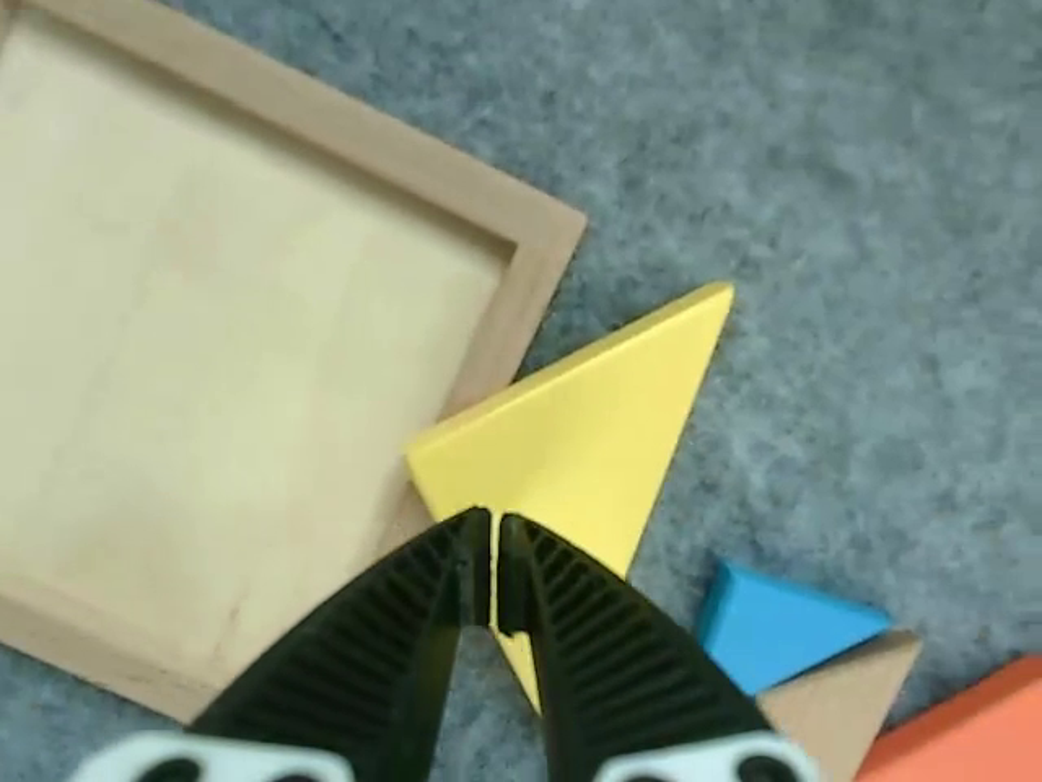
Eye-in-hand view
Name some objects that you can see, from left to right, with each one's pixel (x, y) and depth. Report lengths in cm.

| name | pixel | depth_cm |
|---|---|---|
| wooden tray | [235, 287] | 14.0 |
| yellow triangle block | [582, 447] | 13.3 |
| blue triangle block | [762, 631] | 14.1 |
| yellow triangle block | [836, 711] | 14.2 |

